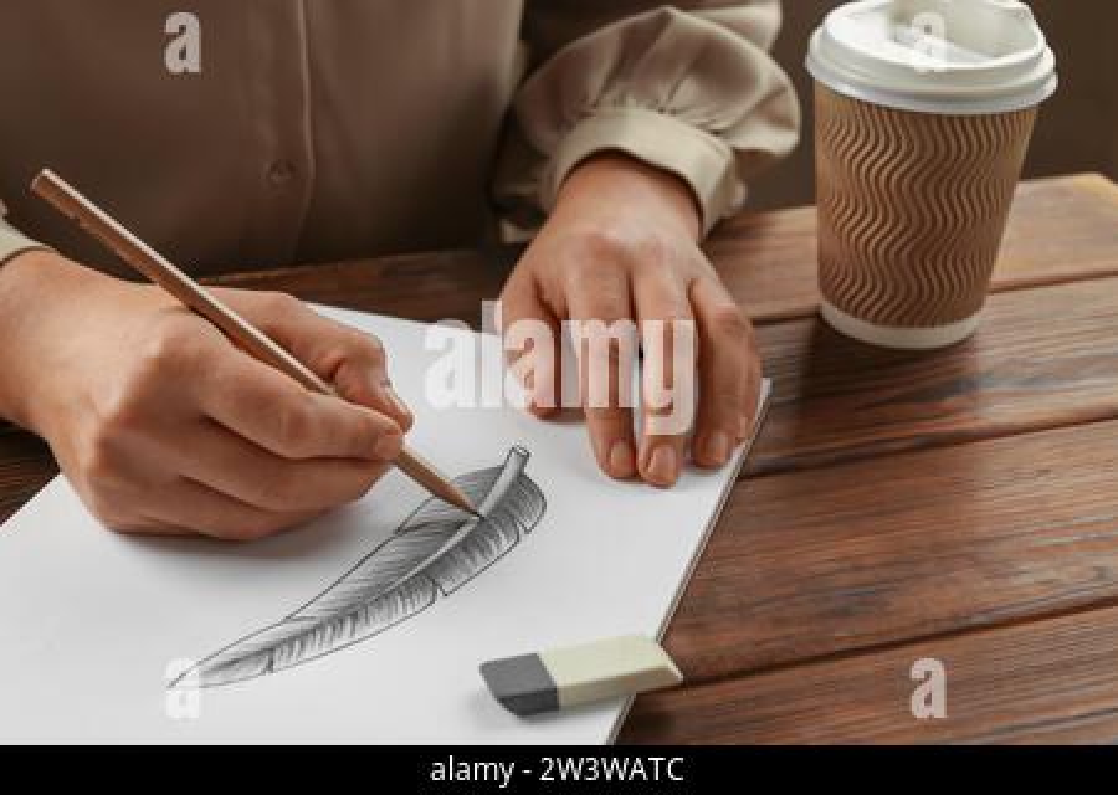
The object referred to as the eraser near column 580, row 674 is roughly 2.0 in long.
The true width of the ribbed cardboard cup near column 913, row 217 is 3.2 in.
The wooden pencil lies at roughly 26.4 in from the camera.
